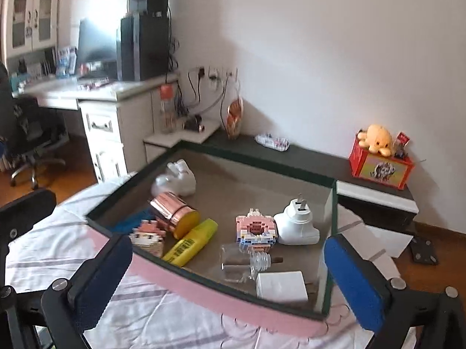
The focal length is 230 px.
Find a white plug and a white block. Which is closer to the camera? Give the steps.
White plug: at (296, 223), depth ≈ 26.7 cm
White block: at (281, 285), depth ≈ 21.4 cm
Depths: 21.4 < 26.7
Closer: white block
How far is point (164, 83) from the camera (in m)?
1.218
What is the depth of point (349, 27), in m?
0.889
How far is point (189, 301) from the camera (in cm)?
21.7
